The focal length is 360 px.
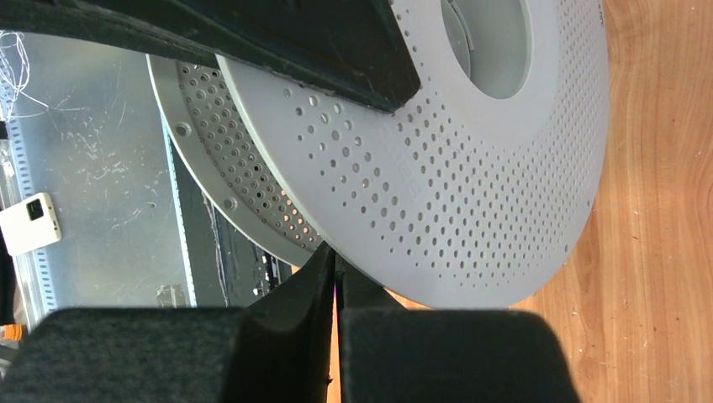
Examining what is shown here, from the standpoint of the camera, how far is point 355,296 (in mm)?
86

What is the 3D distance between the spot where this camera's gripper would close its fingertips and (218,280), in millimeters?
328

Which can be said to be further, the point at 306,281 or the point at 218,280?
the point at 218,280

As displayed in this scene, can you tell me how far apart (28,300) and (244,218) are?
77.5cm

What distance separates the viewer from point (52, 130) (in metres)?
0.54

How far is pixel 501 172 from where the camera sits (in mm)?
122

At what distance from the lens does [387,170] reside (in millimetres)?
92

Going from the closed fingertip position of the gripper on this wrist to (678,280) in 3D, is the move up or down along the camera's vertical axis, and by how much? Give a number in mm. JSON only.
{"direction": "down", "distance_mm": 35}

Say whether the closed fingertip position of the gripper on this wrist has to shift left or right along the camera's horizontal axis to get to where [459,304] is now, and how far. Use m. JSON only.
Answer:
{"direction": "right", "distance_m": 0.039}

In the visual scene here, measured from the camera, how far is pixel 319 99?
8.0 centimetres

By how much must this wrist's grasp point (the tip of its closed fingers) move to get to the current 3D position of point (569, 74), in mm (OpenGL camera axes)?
(96, 72, 0)

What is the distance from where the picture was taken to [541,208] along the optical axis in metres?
0.14

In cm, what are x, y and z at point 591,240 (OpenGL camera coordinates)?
(17.2, -3.0, -25.9)

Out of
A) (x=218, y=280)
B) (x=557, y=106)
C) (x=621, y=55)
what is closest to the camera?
(x=557, y=106)

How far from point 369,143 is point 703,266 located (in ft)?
0.90

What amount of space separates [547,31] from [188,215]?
411mm

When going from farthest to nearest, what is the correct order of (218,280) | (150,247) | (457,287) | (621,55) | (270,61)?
(150,247) > (218,280) > (621,55) > (457,287) > (270,61)

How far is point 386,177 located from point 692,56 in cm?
25.3

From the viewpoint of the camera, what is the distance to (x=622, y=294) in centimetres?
25.5

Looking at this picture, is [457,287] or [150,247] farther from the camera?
[150,247]

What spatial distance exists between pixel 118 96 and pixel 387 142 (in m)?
0.50

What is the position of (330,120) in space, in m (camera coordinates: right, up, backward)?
(-0.005, 0.018, -0.082)

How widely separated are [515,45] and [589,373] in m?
0.26

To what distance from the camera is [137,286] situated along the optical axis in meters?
0.50

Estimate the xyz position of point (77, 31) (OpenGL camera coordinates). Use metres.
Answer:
(-0.050, 0.030, -0.065)

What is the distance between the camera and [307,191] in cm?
7.9

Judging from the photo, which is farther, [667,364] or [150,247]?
[150,247]
